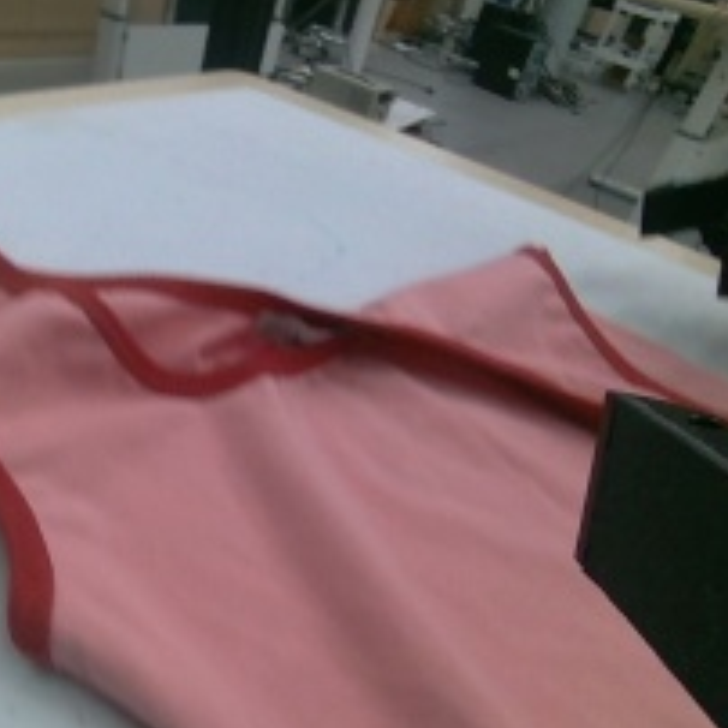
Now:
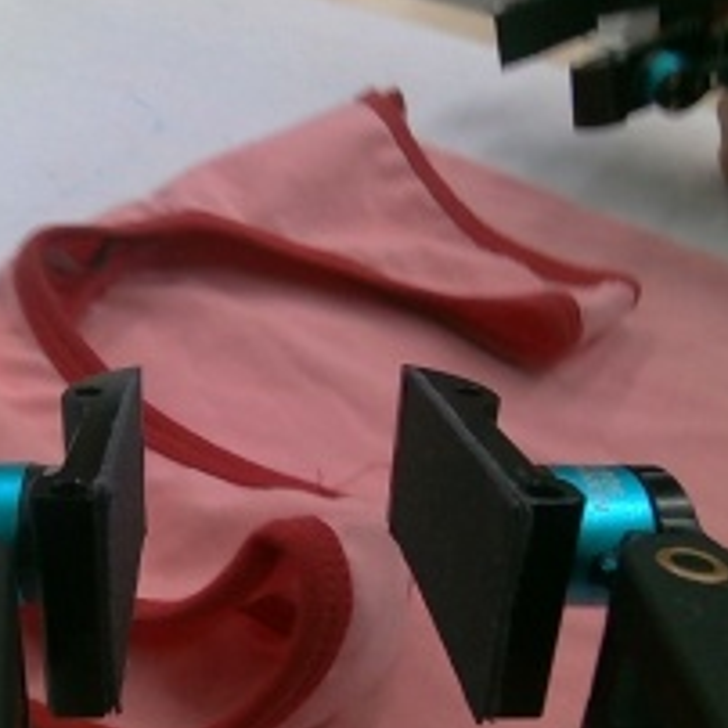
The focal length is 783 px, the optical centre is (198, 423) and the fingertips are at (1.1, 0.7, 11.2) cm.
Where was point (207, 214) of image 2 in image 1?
[419, 322]
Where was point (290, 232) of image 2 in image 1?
[484, 348]
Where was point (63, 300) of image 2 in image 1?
[288, 367]
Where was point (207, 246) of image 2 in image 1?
[417, 348]
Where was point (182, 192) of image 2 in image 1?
[395, 305]
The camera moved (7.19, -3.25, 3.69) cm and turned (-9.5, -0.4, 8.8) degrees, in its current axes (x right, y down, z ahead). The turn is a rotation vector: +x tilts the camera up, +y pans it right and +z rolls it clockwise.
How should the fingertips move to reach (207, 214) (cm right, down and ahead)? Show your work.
Same point in image 1: (419, 322)
Lens distortion: small
Corrected for the turn = (419, 322) rotated by (9.5, 0.4, -8.8) degrees = (405, 151)
Shift in x = 405 - 207 = 198 px
Pixels from centre = 405 - 198 = 207 px
Depth = (focal length · move right - pixels from centre · move ahead) / shift = (783 · 7.19 - 207 · 3.69) / 198 = (5629.77 - 763.83) / 198 = 4865.94 / 198 = 24.6 cm
Right of the camera = (x - centre x) · depth / focal length = (207 - 198) · 24.6 / 783 = 0.3 cm
Down from the camera = (y - centre y) · depth / focal length = (214 - 423) · 24.6 / 783 = -6.6 cm
Offset = (right, down, depth) - fingertips = (0.3, -6.6, 24.6) - (1.1, 0.7, 11.2) = (-0.8, -7.3, 13.4) cm
Would the fingertips close on that exact spot? no
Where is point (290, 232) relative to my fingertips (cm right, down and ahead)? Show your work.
Same point in image 1: (484, 348)
Lens distortion: small
Corrected for the turn = (484, 348) rotated by (9.5, 0.4, -8.8) degrees = (475, 168)
Shift in x = 475 - 290 = 185 px
Pixels from centre = 475 - 198 = 277 px
Depth = (focal length · move right - pixels from centre · move ahead) / shift = (783 · 7.19 - 277 · 3.69) / 185 = (5629.77 - 1022.13) / 185 = 4607.64 / 185 = 24.9 cm
Right of the camera = (x - centre x) · depth / focal length = (290 - 198) · 24.9 / 783 = 2.9 cm
Down from the camera = (y - centre y) · depth / focal length = (232 - 423) · 24.9 / 783 = -6.1 cm
Offset = (right, down, depth) - fingertips = (2.9, -6.1, 24.9) - (1.1, 0.7, 11.2) = (1.8, -6.8, 13.7) cm
Would the fingertips close on that exact spot? no
